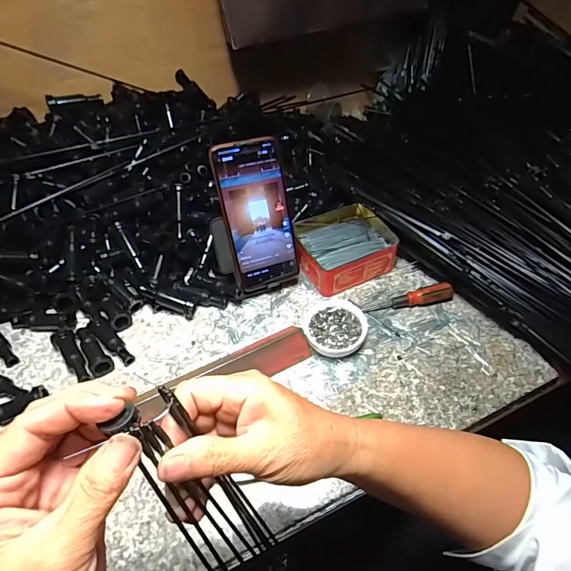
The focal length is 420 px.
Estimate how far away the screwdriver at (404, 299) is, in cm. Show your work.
Opposite edges: (361, 310), (453, 290)
Physical size across the view: about 12.0 cm
Apparent size = sqrt((453 - 361)^2 + (310 - 290)^2) = 94 px
Distance = focal length * physical size / apparent size = 420 * 12.0 / 94 = 53.6 cm
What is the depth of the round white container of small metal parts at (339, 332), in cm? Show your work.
Opposite edges: (301, 328), (368, 328)
Physical size across the view: about 8.0 cm
Apparent size = 368 - 301 = 67 px
Distance = focal length * physical size / apparent size = 420 * 8.0 / 67 = 50.1 cm
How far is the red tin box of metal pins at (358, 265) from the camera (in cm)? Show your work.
Opposite edges: (300, 269), (392, 232)
Physical size across the view: about 13.6 cm
Apparent size = sqrt((392 - 300)^2 + (269 - 232)^2) = 99 px
Distance = focal length * physical size / apparent size = 420 * 13.6 / 99 = 57.7 cm
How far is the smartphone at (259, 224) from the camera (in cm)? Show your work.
Opposite edges: (239, 141), (268, 291)
Physical size across the view: about 17.7 cm
Apparent size = sqrt((268 - 239)^2 + (291 - 141)^2) = 153 px
Distance = focal length * physical size / apparent size = 420 * 17.7 / 153 = 48.6 cm
